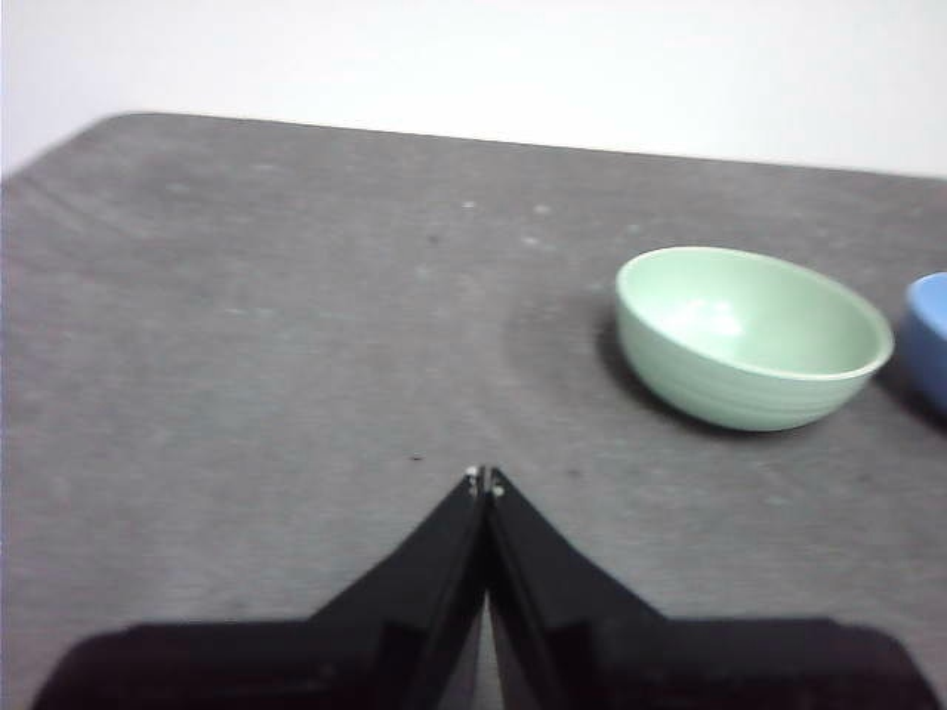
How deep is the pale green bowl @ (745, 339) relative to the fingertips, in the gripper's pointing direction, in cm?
26.3
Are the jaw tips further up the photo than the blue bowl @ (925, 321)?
no
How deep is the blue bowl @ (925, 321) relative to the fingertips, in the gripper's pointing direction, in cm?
22.7
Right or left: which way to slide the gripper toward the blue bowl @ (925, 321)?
right
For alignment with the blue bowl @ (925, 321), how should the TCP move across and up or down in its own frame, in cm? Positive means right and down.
23.4, 3.7
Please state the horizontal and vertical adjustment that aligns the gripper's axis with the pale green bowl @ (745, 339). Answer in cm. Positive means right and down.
15.5, 5.9
